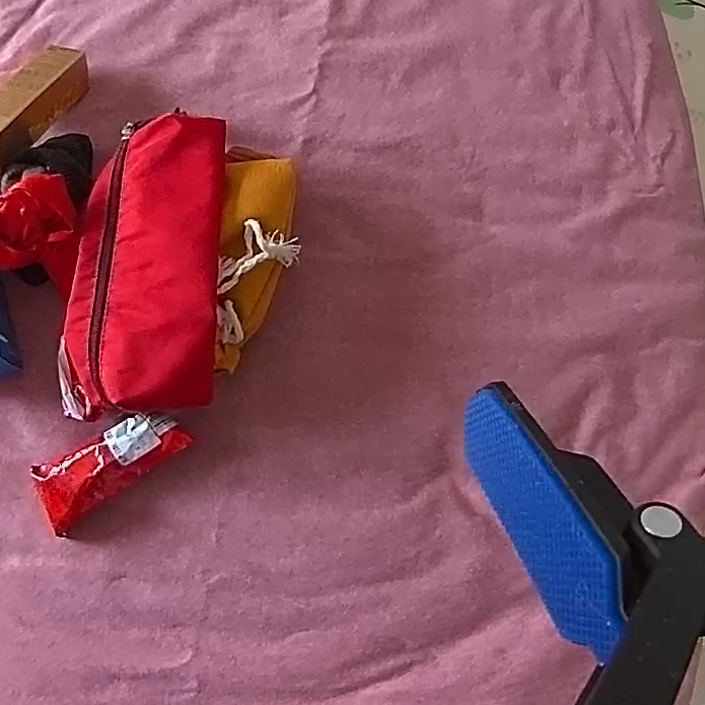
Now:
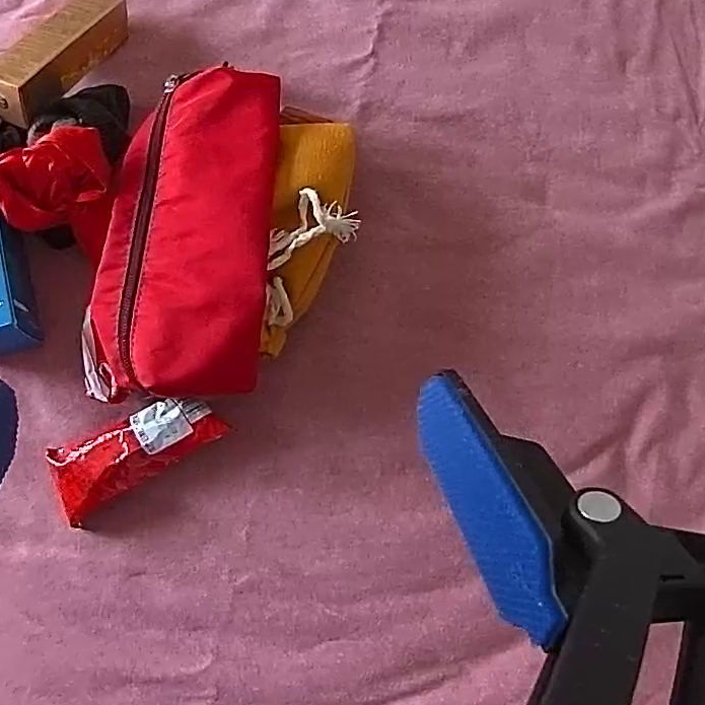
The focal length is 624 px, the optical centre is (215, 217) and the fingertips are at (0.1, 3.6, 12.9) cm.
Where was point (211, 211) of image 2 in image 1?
[166, 244]
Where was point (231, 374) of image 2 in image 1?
[190, 389]
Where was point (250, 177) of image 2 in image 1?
[200, 212]
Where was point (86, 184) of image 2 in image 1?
[55, 225]
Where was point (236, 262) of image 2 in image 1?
[190, 288]
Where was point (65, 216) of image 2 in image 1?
[37, 255]
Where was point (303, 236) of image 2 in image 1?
[249, 263]
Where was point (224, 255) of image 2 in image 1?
[179, 283]
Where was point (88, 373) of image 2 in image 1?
[64, 396]
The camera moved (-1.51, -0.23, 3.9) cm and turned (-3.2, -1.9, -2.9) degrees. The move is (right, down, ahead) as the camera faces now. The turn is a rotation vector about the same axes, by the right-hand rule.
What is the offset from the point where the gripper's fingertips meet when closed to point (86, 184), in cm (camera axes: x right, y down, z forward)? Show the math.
In image 1: (55, 225)
Lens distortion: small
Without the rotation = (55, 225) rotated by (3.2, 1.9, 2.9) degrees = (77, 183)
Disparity in x = 77 − 86 = -9 px, too small to triangulate
Estimated depth ≈ 35.1 cm
Right of the camera ≈ -7.4 cm
Down from the camera ≈ -1.9 cm
From the fingertips = (right, down, depth) − fingertips = (-7.4, -1.9, 35.1) − (0.1, 3.6, 12.9) = (-7.5, -5.5, 22.2) cm
Is that point where the fingertips would close? no
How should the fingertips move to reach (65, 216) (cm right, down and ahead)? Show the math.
In image 1: (37, 255)
Lens distortion: small
Without the rotation = (37, 255) rotated by (3.2, 1.9, 2.9) degrees = (59, 211)
Disparity in x = 59 − 65 = -6 px, too small to triangulate
Estimated depth ≈ 35.6 cm
Right of the camera ≈ -8.8 cm
Down from the camera ≈ -0.1 cm
From the fingertips = (right, down, depth) − fingertips = (-8.8, -0.1, 35.6) − (0.1, 3.6, 12.9) = (-8.9, -3.7, 22.7) cm
Is that point where the fingertips would close? no
